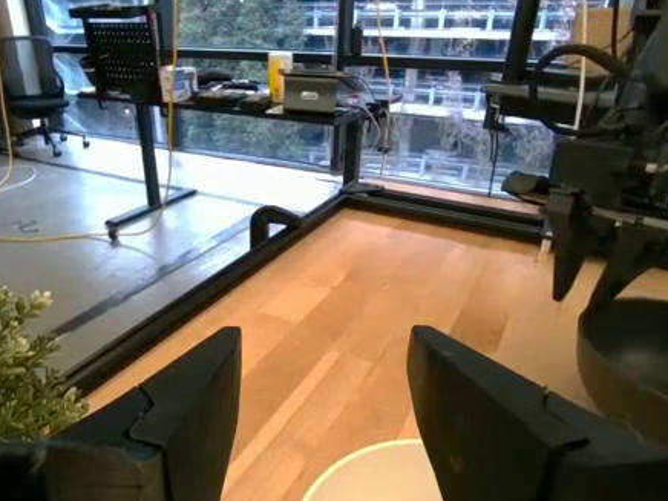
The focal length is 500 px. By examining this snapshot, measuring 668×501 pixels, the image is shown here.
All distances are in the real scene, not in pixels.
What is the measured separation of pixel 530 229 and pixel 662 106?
1.208ft

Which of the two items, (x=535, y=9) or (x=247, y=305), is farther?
(x=535, y=9)

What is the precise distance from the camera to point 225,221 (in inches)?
110.48

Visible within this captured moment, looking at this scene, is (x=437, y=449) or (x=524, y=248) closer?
(x=437, y=449)

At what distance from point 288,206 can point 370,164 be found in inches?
25.28

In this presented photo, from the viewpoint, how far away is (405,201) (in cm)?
83.9

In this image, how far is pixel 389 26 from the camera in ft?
10.12

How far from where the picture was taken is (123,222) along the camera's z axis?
268.3 cm

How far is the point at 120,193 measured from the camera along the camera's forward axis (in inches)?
121.78

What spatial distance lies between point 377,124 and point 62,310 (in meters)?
1.56

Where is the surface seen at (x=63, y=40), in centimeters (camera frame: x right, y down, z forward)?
(-201.5, -156.6, 352.3)

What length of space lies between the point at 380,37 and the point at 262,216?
2.72 metres

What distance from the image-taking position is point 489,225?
75.7 centimetres

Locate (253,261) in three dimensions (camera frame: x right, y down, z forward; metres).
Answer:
(-0.101, 0.014, 0.611)

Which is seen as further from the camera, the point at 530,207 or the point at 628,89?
the point at 530,207

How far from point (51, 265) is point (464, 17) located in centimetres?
259.9

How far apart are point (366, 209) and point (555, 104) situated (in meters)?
0.57

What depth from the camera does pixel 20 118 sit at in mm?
3380

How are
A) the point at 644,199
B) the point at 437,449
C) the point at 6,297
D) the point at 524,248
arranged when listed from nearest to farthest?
the point at 437,449
the point at 6,297
the point at 644,199
the point at 524,248

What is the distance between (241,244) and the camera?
8.328 ft

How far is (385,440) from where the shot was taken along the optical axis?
37.7cm

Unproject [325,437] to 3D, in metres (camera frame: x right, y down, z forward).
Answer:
(-0.007, 0.143, 0.375)

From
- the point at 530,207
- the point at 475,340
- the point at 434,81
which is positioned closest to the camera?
the point at 475,340
